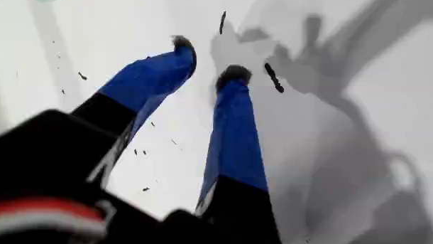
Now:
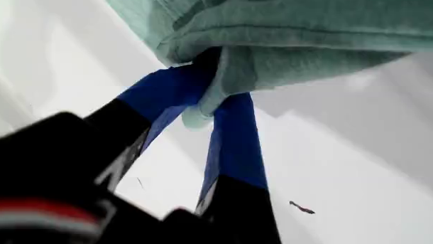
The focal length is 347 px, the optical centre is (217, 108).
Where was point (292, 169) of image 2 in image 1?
[71, 49]
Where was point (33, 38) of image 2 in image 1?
out of view
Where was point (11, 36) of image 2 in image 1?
out of view
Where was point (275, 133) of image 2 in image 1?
[66, 19]
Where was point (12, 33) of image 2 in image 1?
out of view
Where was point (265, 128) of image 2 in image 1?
[62, 16]
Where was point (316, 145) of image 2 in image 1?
[81, 27]
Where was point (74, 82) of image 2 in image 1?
out of view
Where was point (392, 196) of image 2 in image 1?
[109, 64]
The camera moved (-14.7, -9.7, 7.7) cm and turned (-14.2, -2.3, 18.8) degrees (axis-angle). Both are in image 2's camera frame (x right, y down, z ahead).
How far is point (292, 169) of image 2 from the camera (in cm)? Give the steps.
Match in image 1: (71, 49)
Lens distortion: small
With the camera's turn undone = (71, 49) rotated by (14.2, 2.3, -18.8) degrees = (53, 10)
Shift in x = 53 − 292 = -239 px
Pixels from centre = 53 − 217 = -164 px
Depth = (focal length × move right − pixels from centre × move ahead) ÷ shift = (347 × (-14.7) − (-164) × 7.7) ÷ (-239) = (-5100.9 − (-1262.8)) ÷ (-239) = -3838.1 ÷ (-239) = 16.1 cm
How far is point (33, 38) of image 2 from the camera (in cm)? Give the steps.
Match in image 1: out of view, so can't triangulate
Estimated depth ≈ 23.4 cm
